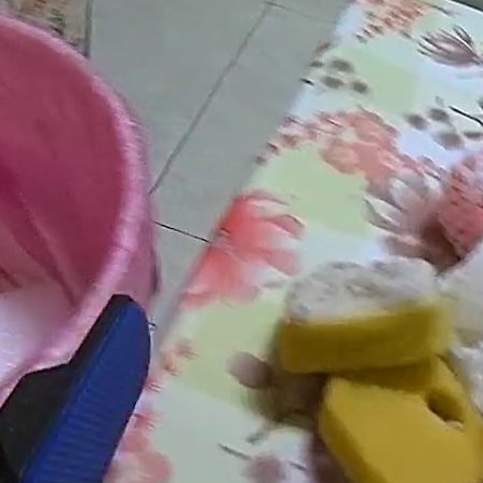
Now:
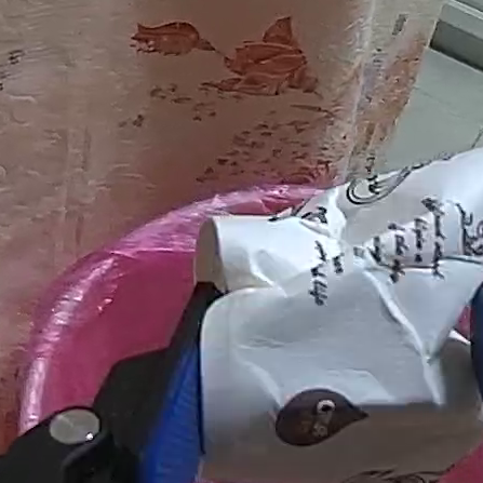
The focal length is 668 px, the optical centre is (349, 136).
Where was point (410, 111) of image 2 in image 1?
[189, 4]
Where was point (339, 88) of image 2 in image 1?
out of view
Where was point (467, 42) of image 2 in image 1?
out of view
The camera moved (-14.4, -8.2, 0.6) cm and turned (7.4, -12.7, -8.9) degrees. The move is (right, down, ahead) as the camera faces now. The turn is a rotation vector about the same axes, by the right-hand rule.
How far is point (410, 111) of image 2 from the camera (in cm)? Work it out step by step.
In image 1: (189, 4)
Lens distortion: too large to triangulate
Estimated depth ≈ 165.1 cm
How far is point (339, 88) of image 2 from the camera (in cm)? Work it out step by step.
In image 1: out of view, so can't triangulate
Estimated depth ≈ 33.5 cm
